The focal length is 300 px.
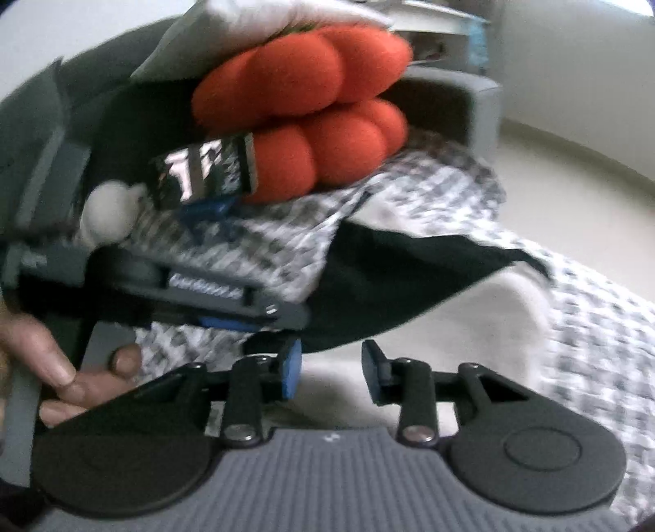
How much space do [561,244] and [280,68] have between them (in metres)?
1.06

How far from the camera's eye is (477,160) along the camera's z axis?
1.549ft

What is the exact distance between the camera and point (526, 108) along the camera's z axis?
1.38 m

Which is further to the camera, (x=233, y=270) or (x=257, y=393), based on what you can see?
(x=233, y=270)

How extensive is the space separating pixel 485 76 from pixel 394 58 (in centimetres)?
155.0

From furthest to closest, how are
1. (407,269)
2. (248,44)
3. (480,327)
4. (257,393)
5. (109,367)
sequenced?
(248,44) > (407,269) > (480,327) > (109,367) > (257,393)

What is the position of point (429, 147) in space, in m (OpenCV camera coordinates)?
(0.186, -0.229, 0.507)

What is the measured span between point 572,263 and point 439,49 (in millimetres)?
1684

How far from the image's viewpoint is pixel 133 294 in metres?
0.10

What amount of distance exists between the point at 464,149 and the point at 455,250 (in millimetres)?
350

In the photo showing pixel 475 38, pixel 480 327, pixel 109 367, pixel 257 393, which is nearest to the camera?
pixel 257 393

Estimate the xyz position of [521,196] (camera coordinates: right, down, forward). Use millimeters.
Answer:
(821, -317, 1080)

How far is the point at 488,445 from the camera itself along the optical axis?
4.9 centimetres

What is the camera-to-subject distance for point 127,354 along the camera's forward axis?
13.1 cm

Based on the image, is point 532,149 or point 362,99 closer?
point 362,99

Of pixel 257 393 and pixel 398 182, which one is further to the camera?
pixel 398 182

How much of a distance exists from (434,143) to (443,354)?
1.460ft

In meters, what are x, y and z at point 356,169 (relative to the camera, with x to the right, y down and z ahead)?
(0.039, -0.140, 0.401)

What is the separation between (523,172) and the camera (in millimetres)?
1211

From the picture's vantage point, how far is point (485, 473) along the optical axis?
0.04 meters

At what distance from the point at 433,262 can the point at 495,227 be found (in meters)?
0.18

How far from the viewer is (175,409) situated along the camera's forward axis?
0.06 m

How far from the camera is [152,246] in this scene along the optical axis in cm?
41.6
